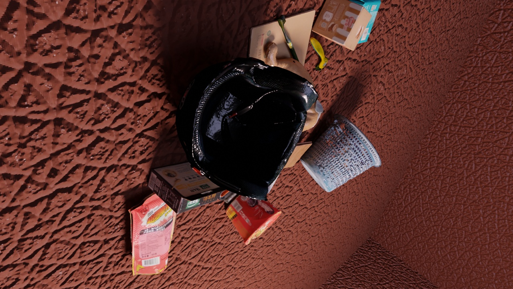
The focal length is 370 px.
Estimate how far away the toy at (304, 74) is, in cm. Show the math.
Edges: (270, 42), (315, 124)
True size parallel to the image plane: about 21.7 cm
Size in the image = sqrt((315 - 270)^2 + (124 - 42)^2) = 94 px
Distance from the camera = focal length * true size / size in the image = 370 * 21.7 / 94 = 85.4 cm
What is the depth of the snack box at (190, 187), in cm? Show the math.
Edges: (148, 182), (223, 190)
True size parallel to the image plane: about 15.6 cm
Size in the image = sqrt((223 - 148)^2 + (190 - 182)^2) = 75 px
Distance from the camera = focal length * true size / size in the image = 370 * 15.6 / 75 = 77.0 cm
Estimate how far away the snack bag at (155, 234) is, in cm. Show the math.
Edges: (151, 194), (155, 274)
True size parallel to the image plane: about 17.6 cm
Size in the image = sqrt((155 - 151)^2 + (274 - 194)^2) = 80 px
Distance from the camera = focal length * true size / size in the image = 370 * 17.6 / 80 = 81.4 cm
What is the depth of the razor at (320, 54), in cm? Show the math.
Edges: (313, 37), (320, 70)
True size parallel to the image plane: about 8.5 cm
Size in the image = sqrt((320 - 313)^2 + (70 - 37)^2) = 34 px
Distance from the camera = focal length * true size / size in the image = 370 * 8.5 / 34 = 92.5 cm
